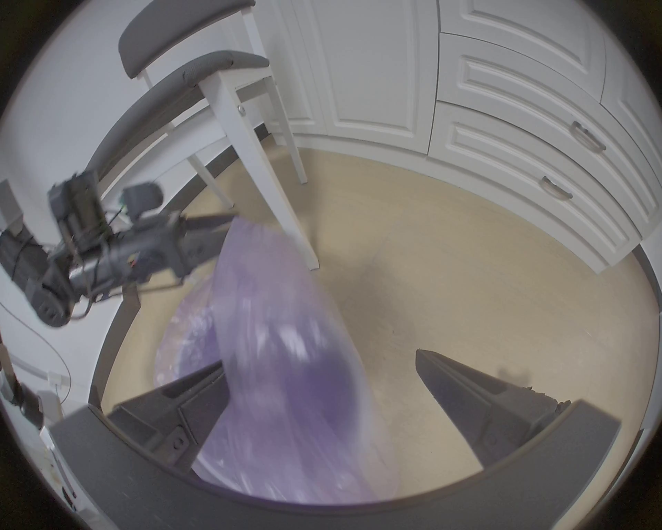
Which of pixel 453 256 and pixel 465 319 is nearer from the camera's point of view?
pixel 465 319

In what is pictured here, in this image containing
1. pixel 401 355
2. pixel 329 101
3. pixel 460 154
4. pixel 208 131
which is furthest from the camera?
pixel 329 101

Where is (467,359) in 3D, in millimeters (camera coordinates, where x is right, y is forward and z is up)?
(285, 292, -197)

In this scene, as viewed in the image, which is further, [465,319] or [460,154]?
[460,154]

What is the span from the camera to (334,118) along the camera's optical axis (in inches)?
21.49

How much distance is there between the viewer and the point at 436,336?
33.0cm

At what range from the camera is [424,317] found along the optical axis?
0.355 meters

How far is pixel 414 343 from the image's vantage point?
33.6cm

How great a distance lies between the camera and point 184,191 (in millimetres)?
751

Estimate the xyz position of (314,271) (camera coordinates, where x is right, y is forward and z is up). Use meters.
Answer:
(-0.043, 0.460, -0.014)

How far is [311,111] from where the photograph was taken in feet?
1.851

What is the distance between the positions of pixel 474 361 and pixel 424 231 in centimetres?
34.2

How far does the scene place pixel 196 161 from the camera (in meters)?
0.455

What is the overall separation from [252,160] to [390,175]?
1.745ft

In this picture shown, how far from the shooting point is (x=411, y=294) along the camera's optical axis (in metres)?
0.384

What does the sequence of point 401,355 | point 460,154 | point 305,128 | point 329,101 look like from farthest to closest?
point 305,128, point 329,101, point 460,154, point 401,355

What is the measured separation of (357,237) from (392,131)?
14.93 inches

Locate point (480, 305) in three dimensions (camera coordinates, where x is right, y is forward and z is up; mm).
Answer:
(344, 335, -93)

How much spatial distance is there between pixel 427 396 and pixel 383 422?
0.328ft

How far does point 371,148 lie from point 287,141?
0.312 meters

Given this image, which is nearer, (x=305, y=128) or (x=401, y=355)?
(x=401, y=355)

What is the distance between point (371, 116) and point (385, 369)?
71.0 centimetres

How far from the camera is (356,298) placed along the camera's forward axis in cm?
40.6
